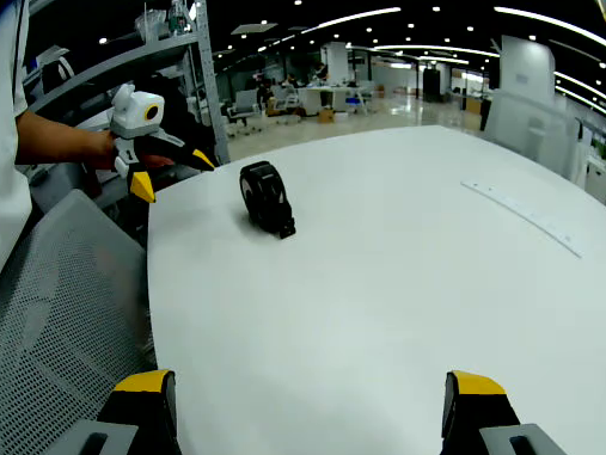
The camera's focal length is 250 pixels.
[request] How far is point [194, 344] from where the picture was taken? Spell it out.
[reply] Twenty-one centimetres.
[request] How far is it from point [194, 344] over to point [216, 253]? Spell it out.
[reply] Fourteen centimetres.
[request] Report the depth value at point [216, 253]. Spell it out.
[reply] Thirty-three centimetres.
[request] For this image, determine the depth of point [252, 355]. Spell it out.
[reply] Nineteen centimetres.
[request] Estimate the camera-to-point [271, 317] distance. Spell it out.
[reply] Twenty-three centimetres.
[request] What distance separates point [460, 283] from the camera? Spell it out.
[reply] Twenty-three centimetres.
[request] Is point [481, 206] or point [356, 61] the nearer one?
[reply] Point [481, 206].
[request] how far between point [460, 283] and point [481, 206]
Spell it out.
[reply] Twenty-one centimetres.
